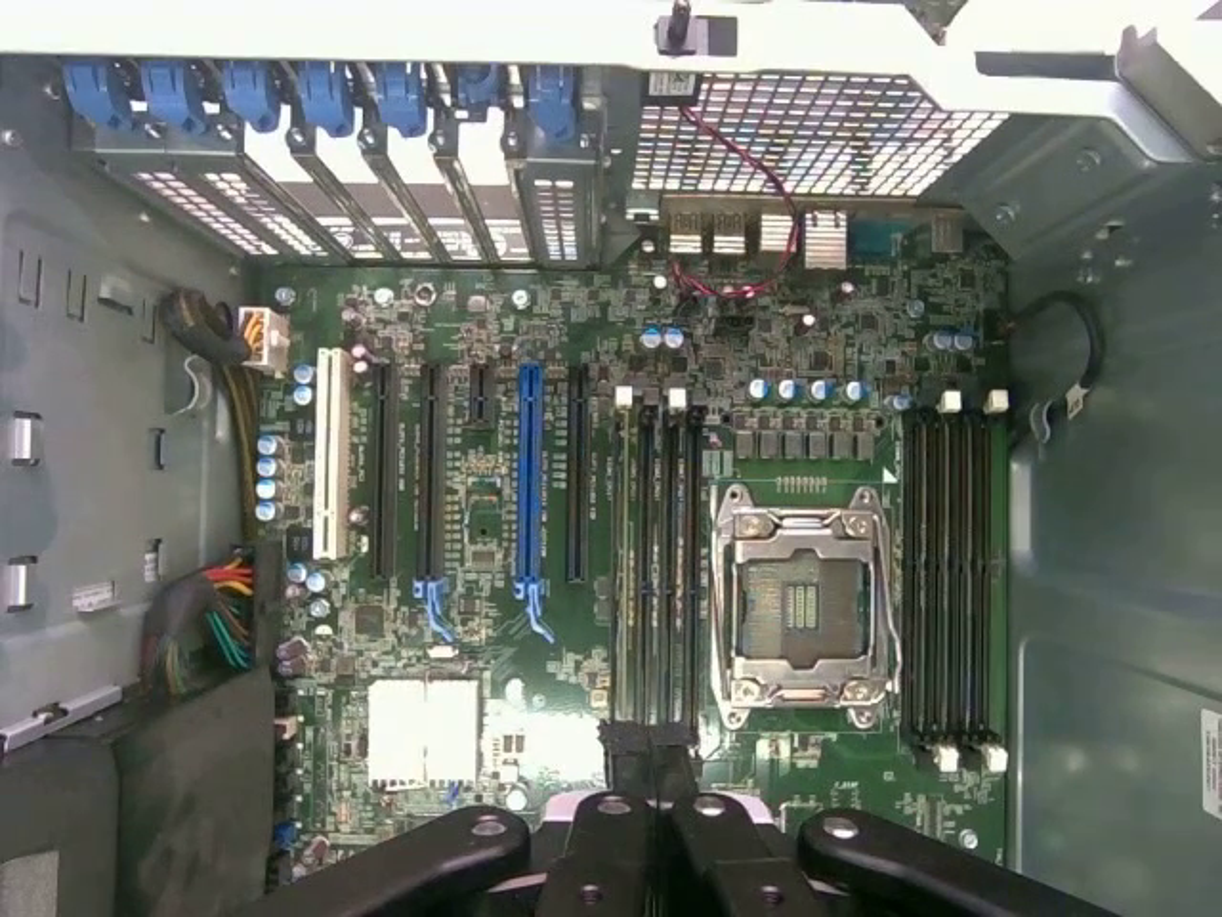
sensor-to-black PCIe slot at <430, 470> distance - 32 centimetres
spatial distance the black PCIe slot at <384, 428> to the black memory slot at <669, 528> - 13 centimetres
